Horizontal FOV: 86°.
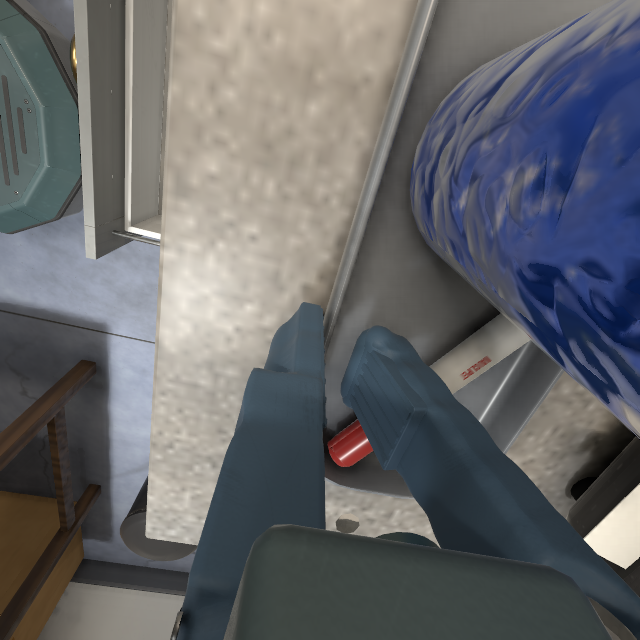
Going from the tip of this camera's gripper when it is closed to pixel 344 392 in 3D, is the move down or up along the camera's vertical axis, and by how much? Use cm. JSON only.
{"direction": "down", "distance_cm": 2.2}

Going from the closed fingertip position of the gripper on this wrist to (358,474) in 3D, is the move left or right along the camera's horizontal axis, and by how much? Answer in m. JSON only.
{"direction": "right", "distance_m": 0.024}

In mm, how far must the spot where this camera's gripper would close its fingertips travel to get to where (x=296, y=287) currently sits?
28

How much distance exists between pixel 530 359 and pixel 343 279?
0.110 m

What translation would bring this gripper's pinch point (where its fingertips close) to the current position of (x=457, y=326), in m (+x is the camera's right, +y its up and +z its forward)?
(0.070, 0.005, 0.018)

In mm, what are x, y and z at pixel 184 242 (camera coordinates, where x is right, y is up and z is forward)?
(-60, 34, 152)

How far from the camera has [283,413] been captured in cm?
8.0

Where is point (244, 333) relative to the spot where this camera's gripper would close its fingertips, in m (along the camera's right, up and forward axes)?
(-0.036, 0.001, 0.023)

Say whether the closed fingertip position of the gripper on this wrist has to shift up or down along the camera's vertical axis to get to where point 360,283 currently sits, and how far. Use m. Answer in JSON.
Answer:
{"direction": "up", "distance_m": 0.025}

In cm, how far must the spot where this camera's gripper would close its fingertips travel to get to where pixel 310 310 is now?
1.9

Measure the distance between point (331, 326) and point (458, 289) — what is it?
0.064 metres

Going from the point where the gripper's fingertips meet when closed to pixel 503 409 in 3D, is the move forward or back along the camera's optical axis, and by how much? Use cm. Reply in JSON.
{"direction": "forward", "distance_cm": 3.3}

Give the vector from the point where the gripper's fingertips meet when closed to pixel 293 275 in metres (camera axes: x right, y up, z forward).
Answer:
(-0.010, 0.029, 0.009)

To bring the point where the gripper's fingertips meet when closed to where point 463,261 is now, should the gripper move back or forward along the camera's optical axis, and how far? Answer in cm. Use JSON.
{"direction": "back", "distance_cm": 5.5}

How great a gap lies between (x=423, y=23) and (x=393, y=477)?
20.7 cm

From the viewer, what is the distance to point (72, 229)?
3.303ft

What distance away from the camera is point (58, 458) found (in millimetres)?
1140

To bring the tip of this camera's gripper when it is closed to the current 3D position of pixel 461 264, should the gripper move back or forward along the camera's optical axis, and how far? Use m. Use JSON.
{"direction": "back", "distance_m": 0.052}

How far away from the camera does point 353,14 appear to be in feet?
0.384

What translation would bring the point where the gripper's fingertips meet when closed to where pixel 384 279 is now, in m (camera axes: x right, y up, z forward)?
(0.031, 0.027, 0.007)
